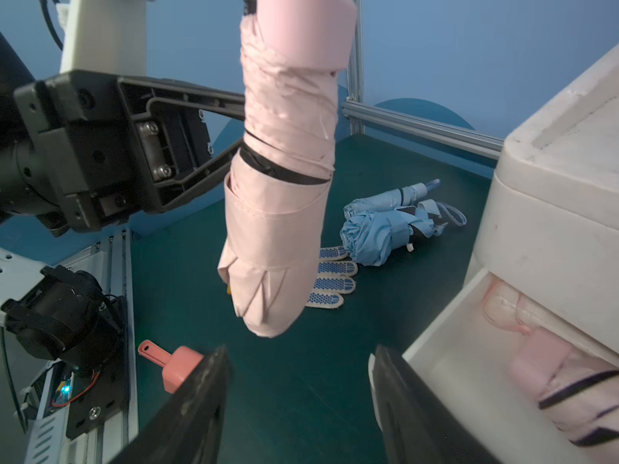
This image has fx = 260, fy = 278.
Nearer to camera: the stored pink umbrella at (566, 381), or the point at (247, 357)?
stored pink umbrella at (566, 381)
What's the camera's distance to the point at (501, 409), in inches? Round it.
9
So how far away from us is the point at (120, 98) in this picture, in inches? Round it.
5
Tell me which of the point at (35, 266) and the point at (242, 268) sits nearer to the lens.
point at (242, 268)
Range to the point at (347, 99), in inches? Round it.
32
